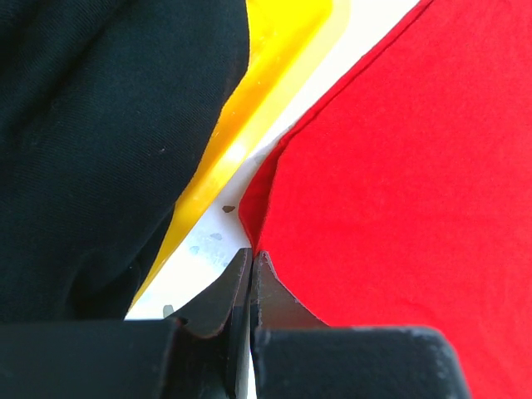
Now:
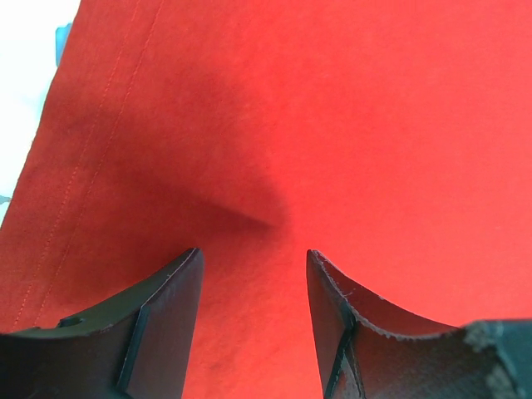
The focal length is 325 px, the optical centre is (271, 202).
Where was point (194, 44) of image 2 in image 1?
[344, 165]
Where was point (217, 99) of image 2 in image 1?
[347, 191]
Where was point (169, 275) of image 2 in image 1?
on the gripper
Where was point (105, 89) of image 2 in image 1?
[305, 179]
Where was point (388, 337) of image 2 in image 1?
on the gripper
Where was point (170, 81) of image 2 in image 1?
[331, 180]
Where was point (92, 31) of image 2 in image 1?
[309, 155]
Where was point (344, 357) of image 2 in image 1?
on the gripper
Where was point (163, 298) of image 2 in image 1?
on the gripper
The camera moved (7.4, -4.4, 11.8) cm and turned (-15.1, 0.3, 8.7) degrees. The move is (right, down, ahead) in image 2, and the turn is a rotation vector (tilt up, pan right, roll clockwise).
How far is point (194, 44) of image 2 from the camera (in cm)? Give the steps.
Match in image 1: (344, 165)
Lens distortion: small
Without the rotation = (344, 165) rotated by (15.1, -0.3, -8.7) degrees = (334, 62)
Parallax in x = 334 - 194 = 140 px
Pixels from centre = 334 - 271 = 63 px
Depth = (focal length × move right - pixels from centre × move ahead) / parallax = (325 × 7.4 - 63 × 11.8) / 140 = (2405 - 743.4) / 140 = 1661.6 / 140 = 11.9 cm
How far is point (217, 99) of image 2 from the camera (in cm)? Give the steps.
Match in image 1: (347, 191)
Lens distortion: small
Without the rotation = (347, 191) rotated by (15.1, -0.3, -8.7) degrees = (340, 91)
Parallax in x = 340 - 217 = 123 px
Pixels from centre = 340 - 271 = 69 px
Depth = (focal length × move right - pixels from centre × move ahead) / parallax = (325 × 7.4 - 69 × 11.8) / 123 = (2405 - 814.2) / 123 = 1590.8 / 123 = 12.9 cm
